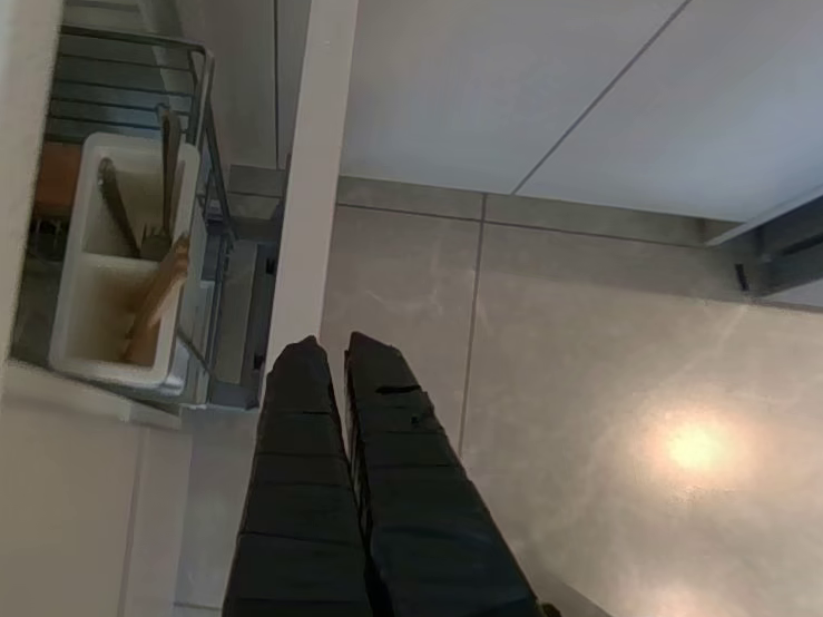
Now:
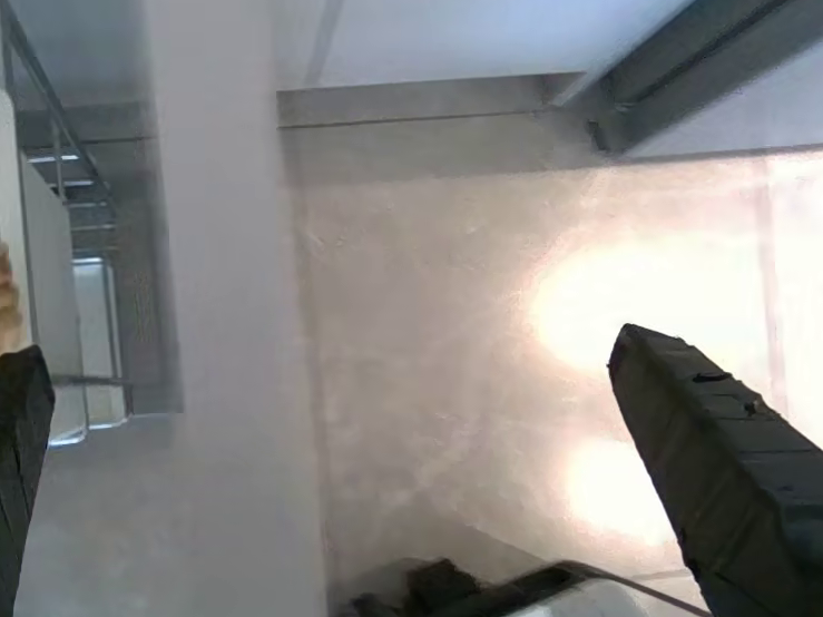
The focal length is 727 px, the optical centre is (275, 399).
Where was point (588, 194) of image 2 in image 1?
[724, 324]
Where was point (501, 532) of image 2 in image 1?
[595, 596]
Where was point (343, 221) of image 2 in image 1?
[511, 304]
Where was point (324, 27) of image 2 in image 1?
[547, 153]
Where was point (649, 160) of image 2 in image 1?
[785, 306]
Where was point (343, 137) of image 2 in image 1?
[524, 237]
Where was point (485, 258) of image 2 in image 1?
[624, 359]
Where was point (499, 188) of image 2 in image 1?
[647, 304]
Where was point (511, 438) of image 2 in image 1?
[620, 516]
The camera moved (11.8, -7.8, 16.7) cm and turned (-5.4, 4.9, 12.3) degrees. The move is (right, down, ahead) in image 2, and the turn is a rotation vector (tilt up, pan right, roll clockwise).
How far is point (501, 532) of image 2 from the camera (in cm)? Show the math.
In image 1: (595, 596)
Lens distortion: small
With the camera's turn undone = (595, 596) rotated by (5.4, -4.9, -12.3) degrees = (545, 457)
Disparity in y = 457 - 532 = -75 px
Pixels from centre = 457 - 399 = 58 px
Depth = (focal length * move down - pixels from centre * move ahead) / disparity = (727 * (-7.8) - 58 * 16.7) / (-75) = (-5670.6 - 968.6) / (-75) = -6639.2 / (-75) = 88.5 cm
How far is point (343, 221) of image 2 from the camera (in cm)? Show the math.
In image 1: (511, 304)
Lens distortion: small
With the camera's turn undone = (511, 304) rotated by (5.4, -4.9, -12.3) degrees = (416, 195)
Disparity in x = 416 - 343 = 73 px
Pixels from centre = 416 - 275 = 141 px
Depth = (focal length * move right - pixels from centre * move ahead) / disparity = (727 * 11.8 - 141 * 16.7) / 73 = (8578.6 - 2354.7) / 73 = 6223.9 / 73 = 85.3 cm
